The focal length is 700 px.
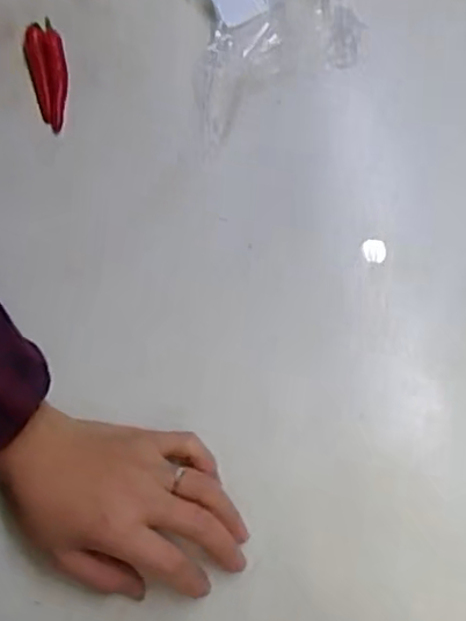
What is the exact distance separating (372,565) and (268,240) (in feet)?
0.747

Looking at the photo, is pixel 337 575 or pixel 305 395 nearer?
pixel 337 575

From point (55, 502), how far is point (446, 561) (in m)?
0.239

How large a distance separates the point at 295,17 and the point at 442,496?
37.4 centimetres

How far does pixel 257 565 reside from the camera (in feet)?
1.384

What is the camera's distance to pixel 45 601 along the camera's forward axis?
1.362 ft

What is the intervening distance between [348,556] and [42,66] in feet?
1.339

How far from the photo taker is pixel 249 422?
460 mm

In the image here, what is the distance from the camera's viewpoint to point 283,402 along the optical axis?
1.515ft

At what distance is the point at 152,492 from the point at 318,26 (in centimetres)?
37.1

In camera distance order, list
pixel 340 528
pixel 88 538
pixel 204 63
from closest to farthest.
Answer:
pixel 88 538, pixel 340 528, pixel 204 63

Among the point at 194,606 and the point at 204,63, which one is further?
the point at 204,63

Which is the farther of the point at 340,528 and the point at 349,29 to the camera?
the point at 349,29

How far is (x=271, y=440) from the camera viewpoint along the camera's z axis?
0.454 meters

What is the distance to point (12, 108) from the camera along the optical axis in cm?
53.7

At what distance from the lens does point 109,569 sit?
1.330 ft

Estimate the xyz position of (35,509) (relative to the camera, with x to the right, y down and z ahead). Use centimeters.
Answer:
(-11.2, 11.3, 39.3)

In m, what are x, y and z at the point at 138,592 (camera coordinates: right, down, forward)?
(-0.057, 0.170, 0.415)

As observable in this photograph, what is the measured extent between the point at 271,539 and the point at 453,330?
0.183m

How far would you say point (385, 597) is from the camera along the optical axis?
0.412m

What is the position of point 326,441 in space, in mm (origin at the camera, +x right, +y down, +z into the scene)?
(61, 86, 452)

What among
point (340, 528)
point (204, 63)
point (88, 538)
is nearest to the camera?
point (88, 538)

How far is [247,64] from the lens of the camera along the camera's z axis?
1.732 ft
